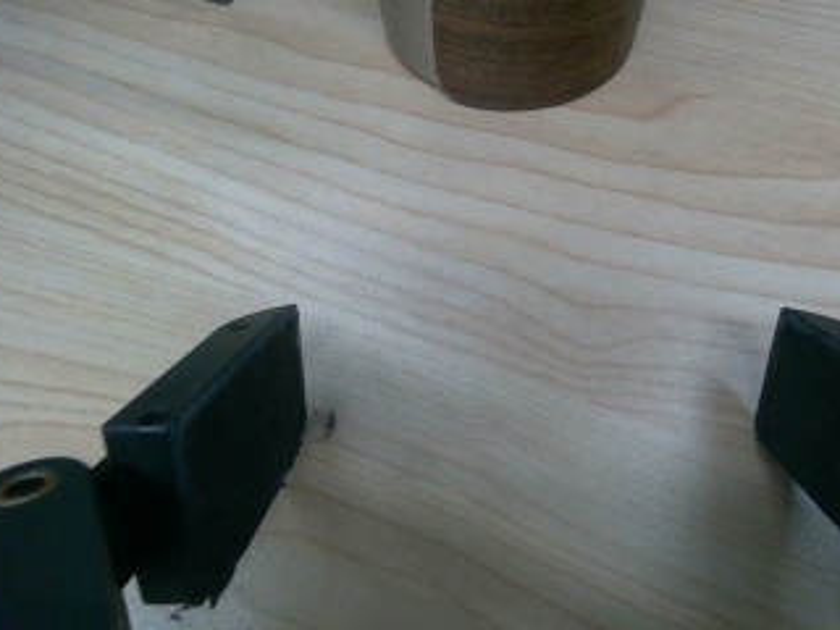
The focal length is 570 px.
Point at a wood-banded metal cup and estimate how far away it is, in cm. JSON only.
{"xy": [510, 53], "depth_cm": 12.4}
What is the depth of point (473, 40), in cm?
12.2
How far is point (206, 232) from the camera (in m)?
0.12
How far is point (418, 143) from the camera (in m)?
0.13
